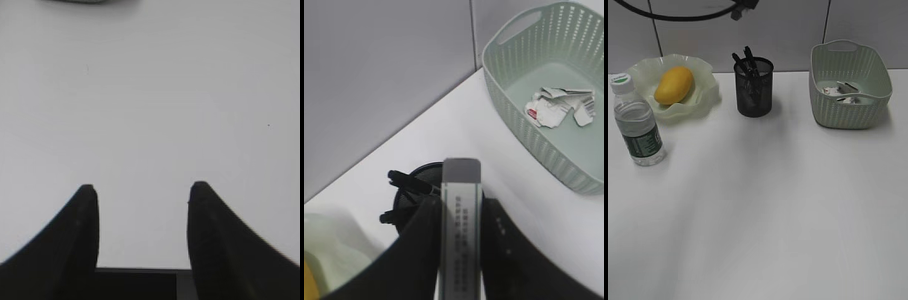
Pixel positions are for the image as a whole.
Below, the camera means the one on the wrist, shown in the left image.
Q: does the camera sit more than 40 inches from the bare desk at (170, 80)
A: no
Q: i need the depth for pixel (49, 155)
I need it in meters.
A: ~0.379 meters
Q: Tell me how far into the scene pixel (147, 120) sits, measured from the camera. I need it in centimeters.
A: ~40.7 centimeters
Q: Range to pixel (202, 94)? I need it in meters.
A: ~0.431 meters
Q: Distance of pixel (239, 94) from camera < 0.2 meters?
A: no
